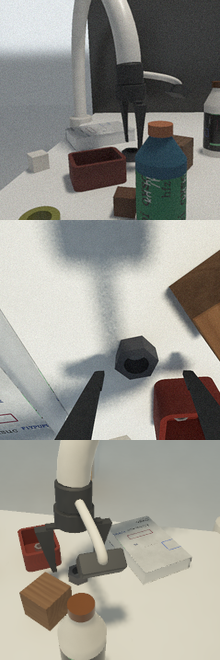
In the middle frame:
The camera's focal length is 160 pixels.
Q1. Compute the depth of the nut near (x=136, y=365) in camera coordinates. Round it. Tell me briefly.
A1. Looks like 7 in.

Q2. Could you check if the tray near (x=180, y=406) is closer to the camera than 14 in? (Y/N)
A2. Y

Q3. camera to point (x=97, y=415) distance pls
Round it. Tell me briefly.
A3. 9 in from the camera.

